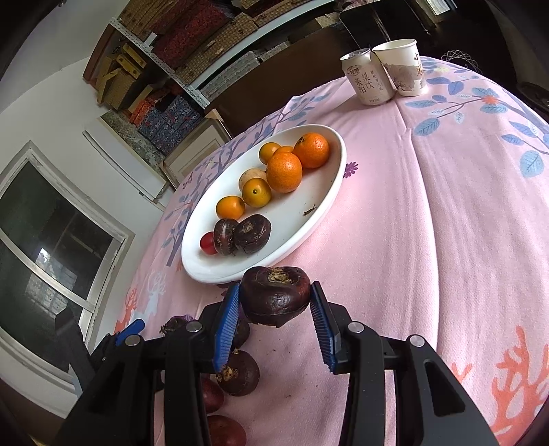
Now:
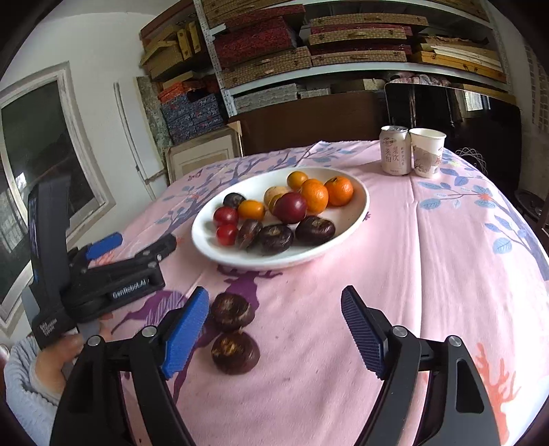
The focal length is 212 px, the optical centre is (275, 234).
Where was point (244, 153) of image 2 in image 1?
[231, 136]
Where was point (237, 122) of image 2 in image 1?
[213, 110]
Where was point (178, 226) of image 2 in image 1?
[180, 244]
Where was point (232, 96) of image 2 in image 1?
[197, 89]
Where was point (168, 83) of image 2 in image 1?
[133, 105]
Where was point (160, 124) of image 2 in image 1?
[144, 144]
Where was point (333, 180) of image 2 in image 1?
[299, 141]
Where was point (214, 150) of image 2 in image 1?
[205, 144]
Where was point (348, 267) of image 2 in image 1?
[340, 242]
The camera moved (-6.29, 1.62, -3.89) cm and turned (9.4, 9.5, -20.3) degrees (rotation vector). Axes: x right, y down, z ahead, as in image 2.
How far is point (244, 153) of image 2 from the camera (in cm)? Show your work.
In image 1: (231, 136)
Lens distortion: too large to triangulate
Depth ≈ 123.7 cm
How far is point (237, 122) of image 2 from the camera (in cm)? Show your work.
In image 1: (213, 110)
Lens distortion: too large to triangulate
Depth ≈ 113.2 cm
